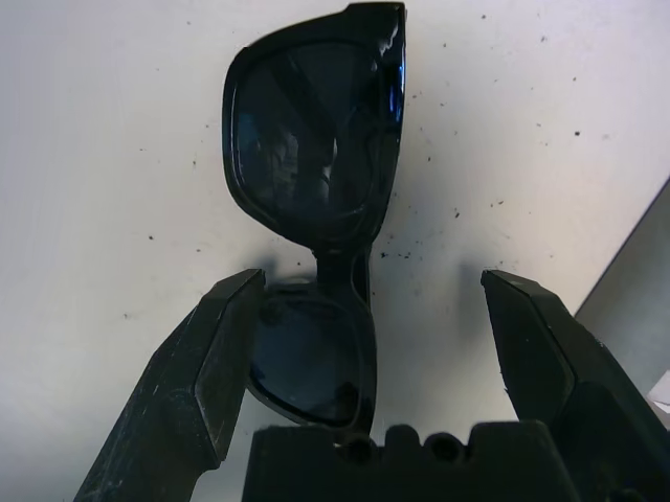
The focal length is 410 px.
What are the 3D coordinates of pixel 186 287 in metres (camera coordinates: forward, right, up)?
(0.140, -0.050, -0.014)

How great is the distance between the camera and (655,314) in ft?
0.44

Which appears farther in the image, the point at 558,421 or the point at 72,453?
the point at 72,453

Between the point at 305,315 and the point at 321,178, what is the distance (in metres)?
0.04

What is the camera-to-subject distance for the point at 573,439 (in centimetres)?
8.0

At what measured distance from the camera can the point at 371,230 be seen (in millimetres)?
121

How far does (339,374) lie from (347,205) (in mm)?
59

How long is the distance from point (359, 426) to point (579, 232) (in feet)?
0.34

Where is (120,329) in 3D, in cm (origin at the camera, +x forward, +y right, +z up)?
(14.5, -7.6, -3.0)

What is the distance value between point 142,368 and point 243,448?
0.181ft

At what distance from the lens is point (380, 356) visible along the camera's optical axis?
0.16m

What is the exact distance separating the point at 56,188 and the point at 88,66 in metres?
0.04

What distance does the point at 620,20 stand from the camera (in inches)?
4.59

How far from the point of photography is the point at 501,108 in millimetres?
124

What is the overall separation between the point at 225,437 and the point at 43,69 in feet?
0.35

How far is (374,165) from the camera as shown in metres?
0.11

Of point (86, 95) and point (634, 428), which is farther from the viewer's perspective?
point (86, 95)

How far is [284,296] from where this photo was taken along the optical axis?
0.437 feet

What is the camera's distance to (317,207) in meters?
0.12

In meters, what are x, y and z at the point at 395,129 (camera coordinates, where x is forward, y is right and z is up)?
(0.111, 0.017, 0.032)

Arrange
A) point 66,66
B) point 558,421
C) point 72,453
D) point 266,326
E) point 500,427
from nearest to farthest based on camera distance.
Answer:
1. point 500,427
2. point 558,421
3. point 66,66
4. point 266,326
5. point 72,453

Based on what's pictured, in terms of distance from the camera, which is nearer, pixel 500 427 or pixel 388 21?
pixel 500 427

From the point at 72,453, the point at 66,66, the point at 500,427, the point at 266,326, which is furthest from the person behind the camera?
the point at 72,453
